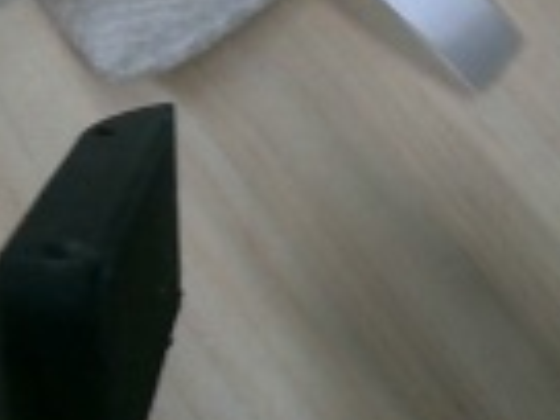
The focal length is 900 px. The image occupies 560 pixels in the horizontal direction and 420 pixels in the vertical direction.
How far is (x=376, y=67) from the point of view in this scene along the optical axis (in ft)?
0.44

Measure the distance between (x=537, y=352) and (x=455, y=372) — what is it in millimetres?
12

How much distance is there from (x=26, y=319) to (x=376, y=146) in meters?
0.07

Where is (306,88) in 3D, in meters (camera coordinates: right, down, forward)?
(0.004, -0.019, 0.135)

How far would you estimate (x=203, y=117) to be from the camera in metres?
0.14

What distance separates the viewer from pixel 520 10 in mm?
129

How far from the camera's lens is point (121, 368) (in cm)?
7.6

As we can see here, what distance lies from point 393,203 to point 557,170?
0.080ft

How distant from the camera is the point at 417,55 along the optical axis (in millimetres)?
132

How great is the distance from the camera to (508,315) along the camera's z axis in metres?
0.13

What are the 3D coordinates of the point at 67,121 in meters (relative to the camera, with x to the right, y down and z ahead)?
(-0.033, -0.014, 0.142)

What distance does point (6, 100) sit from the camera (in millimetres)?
144

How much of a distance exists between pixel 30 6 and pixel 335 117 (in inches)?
2.08

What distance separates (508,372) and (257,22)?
0.209 feet

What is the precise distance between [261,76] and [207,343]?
0.136 ft

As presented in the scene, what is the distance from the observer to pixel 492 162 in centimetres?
13.0

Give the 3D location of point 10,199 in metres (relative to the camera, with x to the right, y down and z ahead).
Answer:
(-0.043, -0.002, 0.144)

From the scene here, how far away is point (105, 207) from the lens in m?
0.08
